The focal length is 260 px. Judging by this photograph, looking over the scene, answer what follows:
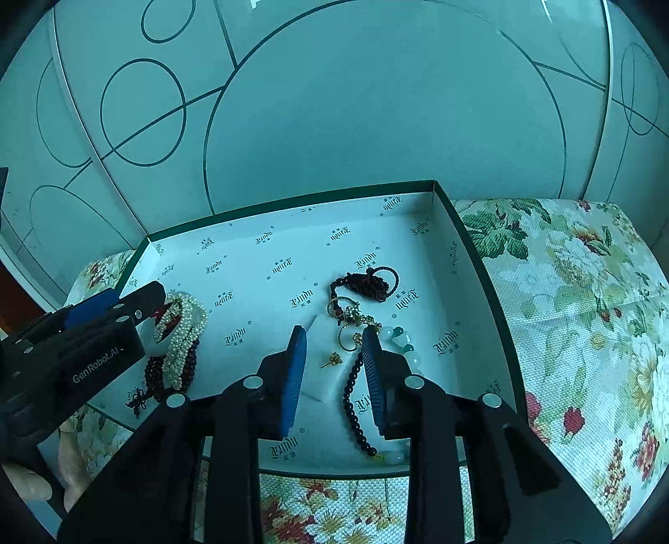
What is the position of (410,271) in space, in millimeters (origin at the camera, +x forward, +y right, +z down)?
(191, 57, 1)

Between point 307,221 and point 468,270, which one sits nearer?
point 468,270

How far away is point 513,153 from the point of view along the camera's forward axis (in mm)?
229

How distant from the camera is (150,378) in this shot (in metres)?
0.155

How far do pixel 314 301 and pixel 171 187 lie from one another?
0.262 metres

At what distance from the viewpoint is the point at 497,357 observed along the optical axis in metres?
0.115

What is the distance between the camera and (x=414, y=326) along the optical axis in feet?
0.528

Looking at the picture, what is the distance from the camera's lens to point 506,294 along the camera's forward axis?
162 millimetres

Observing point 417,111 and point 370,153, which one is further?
point 370,153

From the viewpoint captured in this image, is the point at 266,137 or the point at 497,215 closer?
the point at 497,215

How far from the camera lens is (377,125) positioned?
229mm

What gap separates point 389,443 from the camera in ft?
0.377

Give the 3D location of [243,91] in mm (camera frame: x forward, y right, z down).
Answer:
(201, -91, -178)

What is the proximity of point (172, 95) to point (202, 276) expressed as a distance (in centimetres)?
20.7

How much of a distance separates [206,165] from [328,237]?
178 mm

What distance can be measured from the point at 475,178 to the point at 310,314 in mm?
247

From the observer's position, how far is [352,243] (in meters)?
0.221

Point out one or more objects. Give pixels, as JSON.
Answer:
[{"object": "dark bead string", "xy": [349, 404]}]
